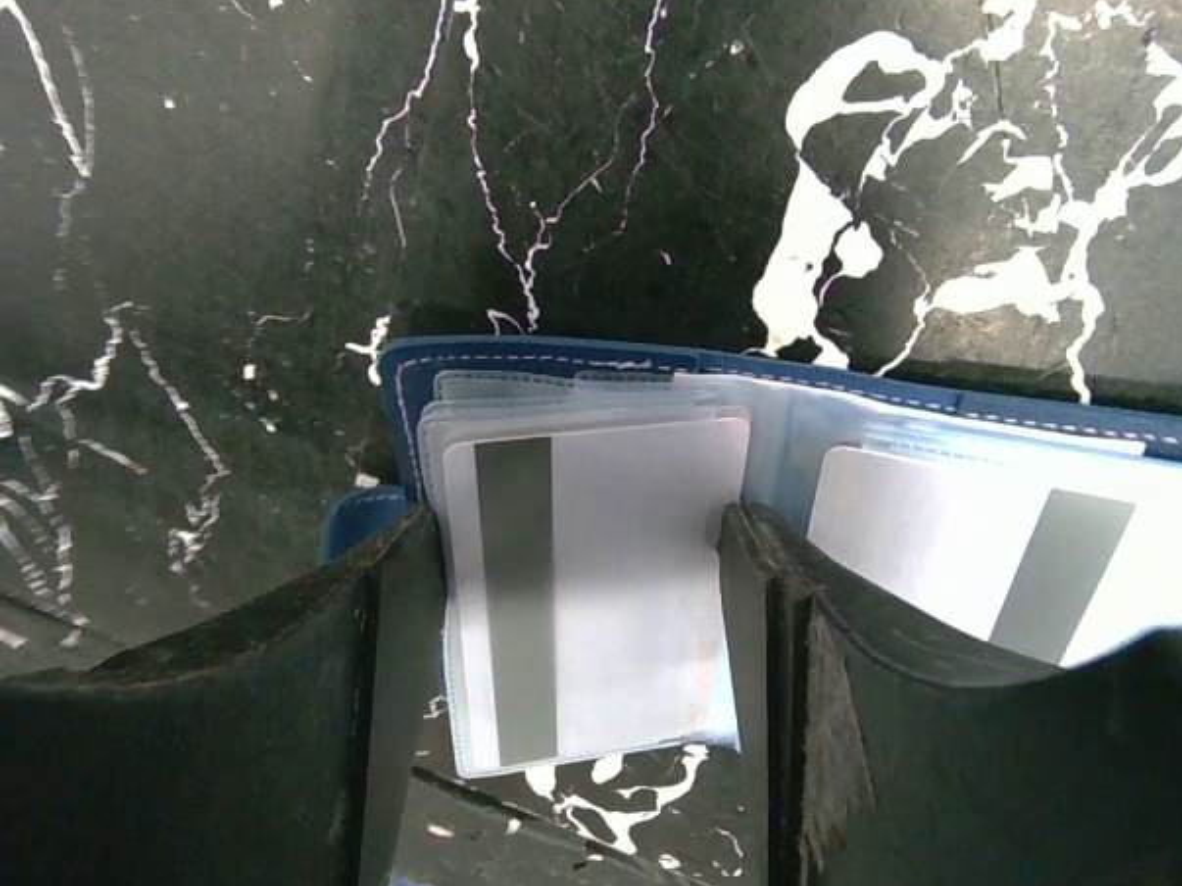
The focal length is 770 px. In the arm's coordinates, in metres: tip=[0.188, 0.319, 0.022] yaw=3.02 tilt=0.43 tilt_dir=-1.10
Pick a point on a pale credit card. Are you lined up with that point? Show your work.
Pale credit card: pixel (628, 579)
Where the gripper would land: (586, 515)
Offset right in the picture ~ 0.010 m
Offset up in the picture ~ -0.009 m
Picture right, in the arm's axes = (cos(yaw), sin(yaw)) = (cos(3.02), sin(3.02)) = (-0.993, 0.121)
Picture up, in the arm's axes = (-sin(yaw), cos(yaw)) = (-0.121, -0.993)
Move = offset right * picture right + offset up * picture up = 0.010 * (-0.993, 0.121) + (-0.009) * (-0.121, -0.993) = (-0.009, 0.010) m
New position = tip + move = (0.188, 0.319) + (-0.009, 0.010) = (0.179, 0.329) m
Length of the move = sqrt((-0.009)**2 + 0.010**2) = 0.013 m
Lined up (within 0.02 m)? 0.013 < 0.02, so yes
